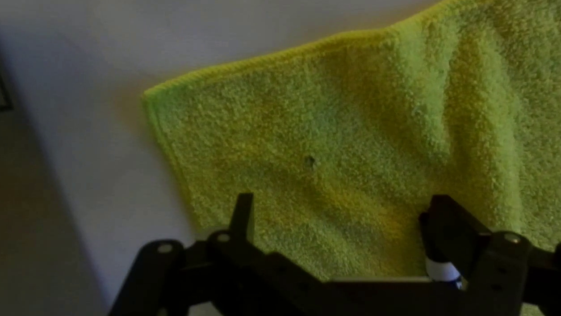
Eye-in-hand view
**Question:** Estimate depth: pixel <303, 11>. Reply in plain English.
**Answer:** Somewhere near 159 mm.

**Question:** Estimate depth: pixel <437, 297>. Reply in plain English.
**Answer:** Somewhere near 90 mm.

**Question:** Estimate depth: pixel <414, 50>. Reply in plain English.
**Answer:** Somewhere near 148 mm.

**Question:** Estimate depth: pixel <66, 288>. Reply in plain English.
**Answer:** Somewhere near 221 mm.

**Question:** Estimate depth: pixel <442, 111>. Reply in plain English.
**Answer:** Somewhere near 159 mm.

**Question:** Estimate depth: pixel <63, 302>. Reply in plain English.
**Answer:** Somewhere near 224 mm.

